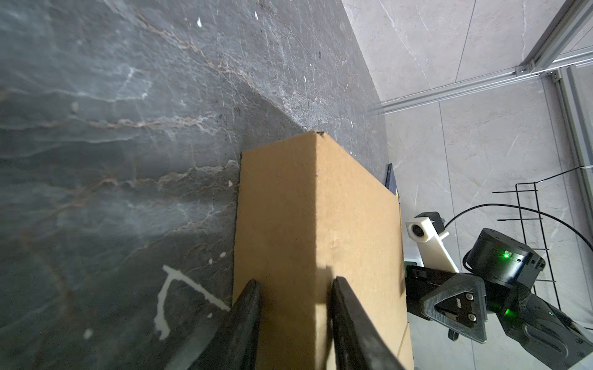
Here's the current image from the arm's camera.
- point (475, 82) distance from viewpoint: 67.3 cm
- farther one between point (427, 56) and point (325, 255): point (427, 56)
- distance camera to the box at pixel (321, 208): 9.2 cm
- which farther point (185, 316) or point (208, 71): point (208, 71)
- direct distance the box at pixel (321, 208)–point (475, 82): 86.6 cm
- point (202, 340) or point (99, 340) nearer camera: point (99, 340)
